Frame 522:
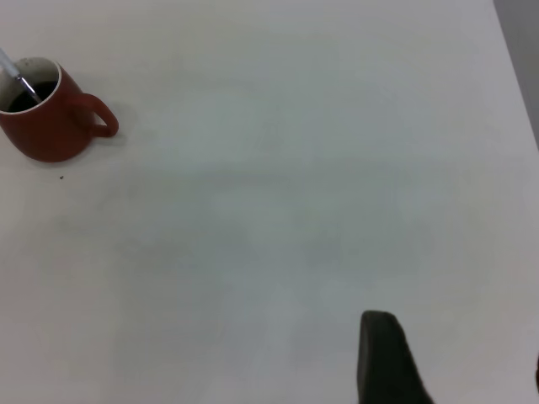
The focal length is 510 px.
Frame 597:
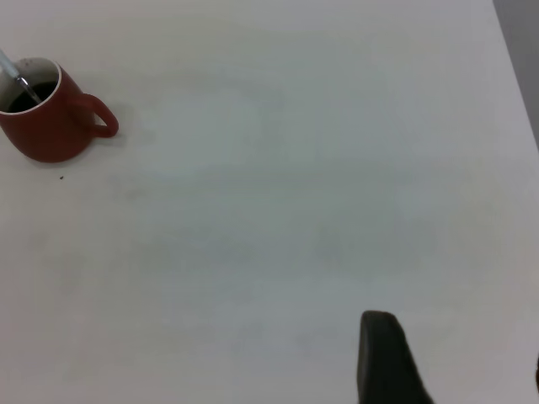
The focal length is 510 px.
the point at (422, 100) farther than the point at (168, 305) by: 99 millimetres
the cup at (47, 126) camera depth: 538 millimetres
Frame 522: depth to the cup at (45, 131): 542 millimetres
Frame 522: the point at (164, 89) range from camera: 627 millimetres
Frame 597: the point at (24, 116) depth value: 518 millimetres
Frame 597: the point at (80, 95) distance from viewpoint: 544 millimetres
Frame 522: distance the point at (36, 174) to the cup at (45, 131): 62 millimetres
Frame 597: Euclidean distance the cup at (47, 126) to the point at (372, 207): 349 millimetres
